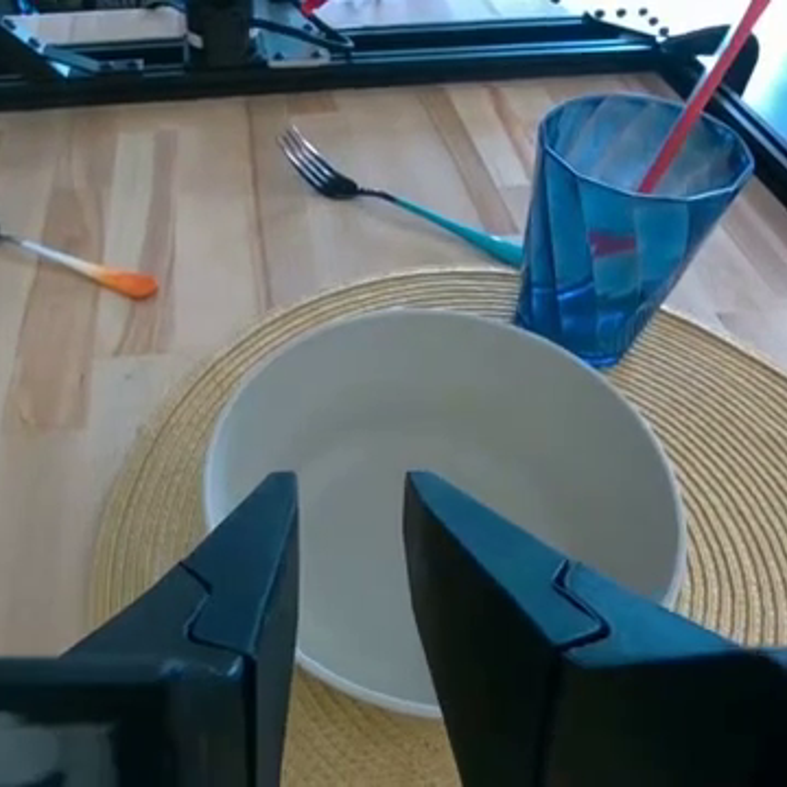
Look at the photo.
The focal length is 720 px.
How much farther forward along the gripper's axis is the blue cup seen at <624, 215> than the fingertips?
20.5 centimetres
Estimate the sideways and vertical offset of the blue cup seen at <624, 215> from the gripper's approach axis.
12.5 centimetres to the right, then 2.0 centimetres up
